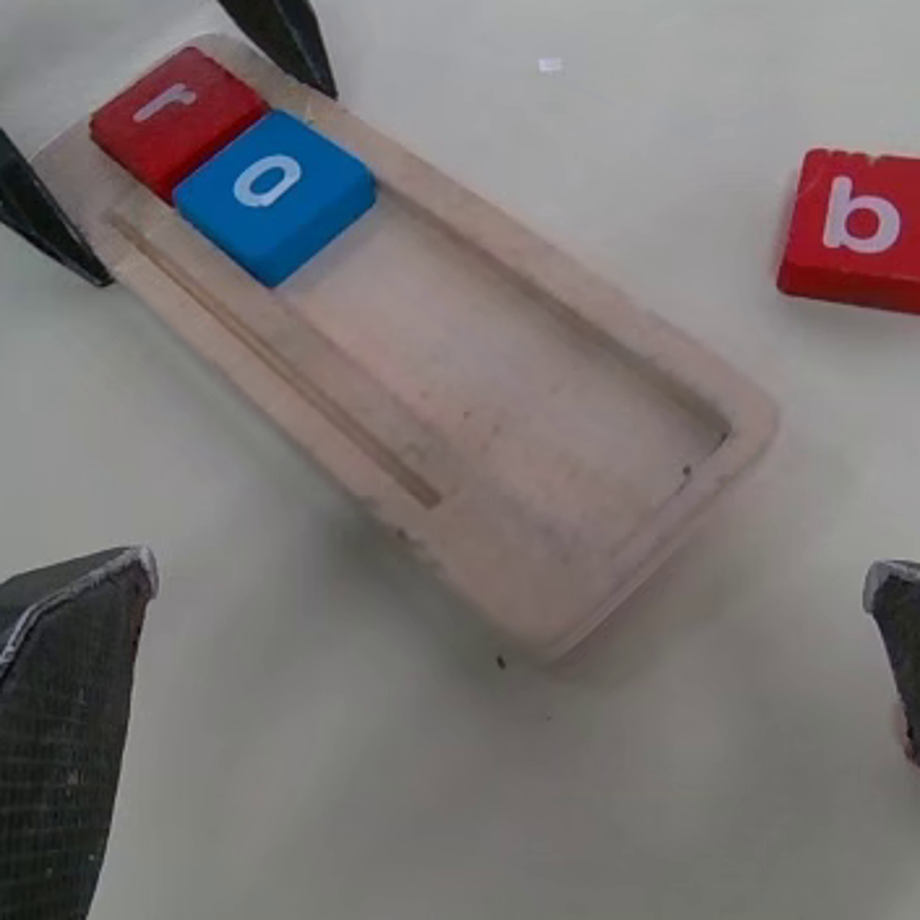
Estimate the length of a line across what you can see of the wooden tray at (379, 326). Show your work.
True span ≈ 5.7 cm
Edges: (284, 429), (490, 207)
Span in the image = sqrt((490 - 284)^2 + (429 - 207)^2) = 303 px
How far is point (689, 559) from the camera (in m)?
0.161
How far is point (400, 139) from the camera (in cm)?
21.7
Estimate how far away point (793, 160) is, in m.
0.199
